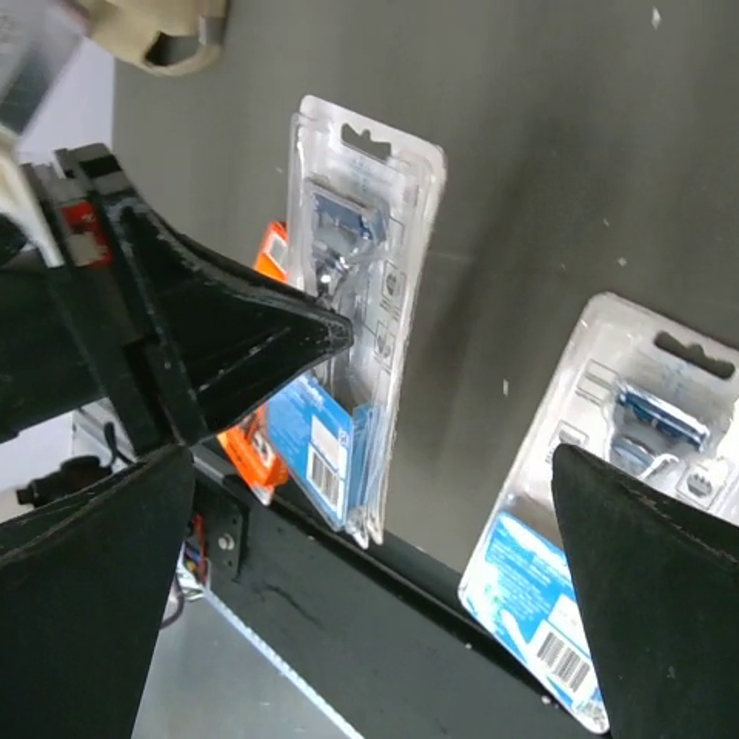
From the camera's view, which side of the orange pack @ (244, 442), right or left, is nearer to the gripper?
Right.
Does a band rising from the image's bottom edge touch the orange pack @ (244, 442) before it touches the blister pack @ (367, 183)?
Yes.
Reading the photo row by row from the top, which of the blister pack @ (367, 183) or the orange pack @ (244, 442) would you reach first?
The blister pack.
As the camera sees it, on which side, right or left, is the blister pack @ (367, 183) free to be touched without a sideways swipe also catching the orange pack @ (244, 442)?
Right.
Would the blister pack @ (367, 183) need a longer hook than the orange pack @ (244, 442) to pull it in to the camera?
No.
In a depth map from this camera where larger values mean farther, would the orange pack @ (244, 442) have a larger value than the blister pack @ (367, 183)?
Yes.
